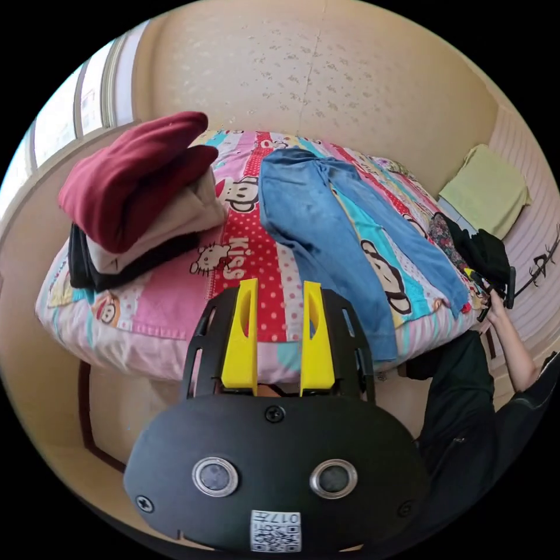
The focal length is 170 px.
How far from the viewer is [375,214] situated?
53.0cm

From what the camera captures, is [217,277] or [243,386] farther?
[217,277]

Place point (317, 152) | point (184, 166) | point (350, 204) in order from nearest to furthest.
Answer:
point (184, 166)
point (350, 204)
point (317, 152)

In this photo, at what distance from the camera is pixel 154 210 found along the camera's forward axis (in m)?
0.183

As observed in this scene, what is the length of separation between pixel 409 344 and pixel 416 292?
135 mm

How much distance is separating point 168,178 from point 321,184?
52.2cm

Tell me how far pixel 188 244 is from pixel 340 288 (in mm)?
310

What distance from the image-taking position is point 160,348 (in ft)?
0.659

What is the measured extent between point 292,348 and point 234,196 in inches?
17.18

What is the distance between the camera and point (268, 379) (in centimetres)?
22.8

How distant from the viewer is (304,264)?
30.7 centimetres

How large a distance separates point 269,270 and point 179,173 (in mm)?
223

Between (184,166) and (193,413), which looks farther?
(184,166)

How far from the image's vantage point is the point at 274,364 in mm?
226

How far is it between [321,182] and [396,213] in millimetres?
359

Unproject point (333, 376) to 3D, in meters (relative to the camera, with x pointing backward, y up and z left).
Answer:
(-0.062, -0.042, -0.023)

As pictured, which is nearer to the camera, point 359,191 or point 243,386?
point 243,386

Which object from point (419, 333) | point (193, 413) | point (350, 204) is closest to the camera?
point (193, 413)

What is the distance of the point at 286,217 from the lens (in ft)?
1.278

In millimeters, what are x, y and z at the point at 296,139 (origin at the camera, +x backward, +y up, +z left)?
(-1097, 1188, -138)

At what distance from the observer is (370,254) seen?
1.250 ft

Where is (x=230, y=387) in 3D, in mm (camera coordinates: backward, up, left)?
(-59, -45, 21)

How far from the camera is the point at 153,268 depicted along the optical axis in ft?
0.880
